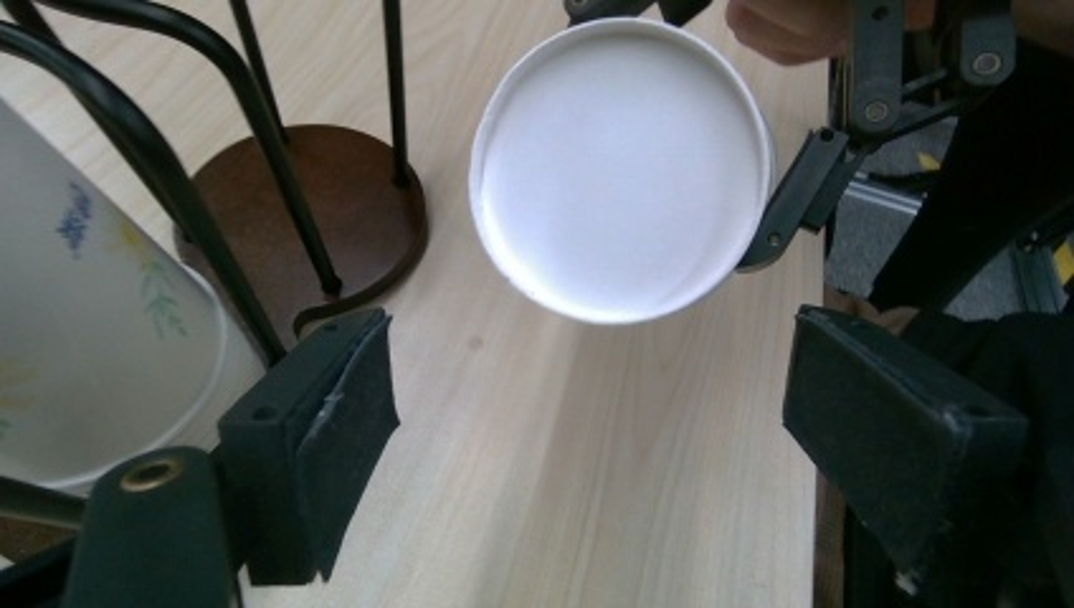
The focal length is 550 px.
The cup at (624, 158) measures 0.052 metres across.
